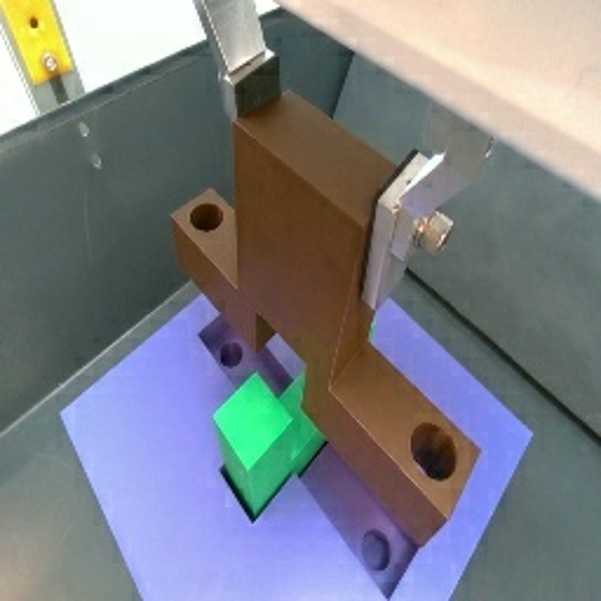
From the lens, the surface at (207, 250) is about 19 cm away.
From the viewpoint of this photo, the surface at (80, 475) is 28 cm away.
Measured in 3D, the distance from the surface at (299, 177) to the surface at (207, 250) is 9 cm.
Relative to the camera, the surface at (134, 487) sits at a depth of 22 cm.
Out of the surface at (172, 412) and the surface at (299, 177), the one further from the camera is the surface at (172, 412).
